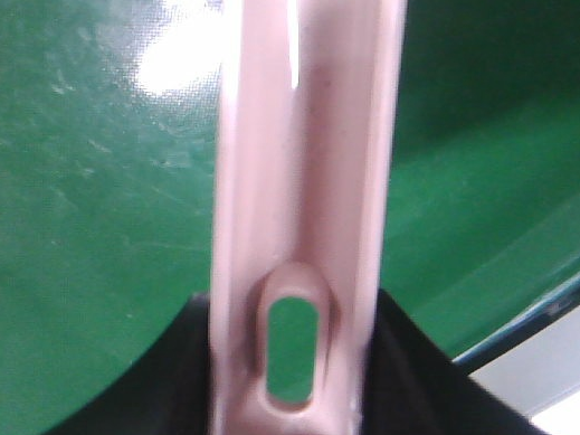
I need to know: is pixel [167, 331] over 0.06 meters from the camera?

Yes.

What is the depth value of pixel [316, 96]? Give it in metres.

It's roughly 0.119 meters from the lens.

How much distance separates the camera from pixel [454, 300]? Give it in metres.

Somewhere near 0.221 meters.

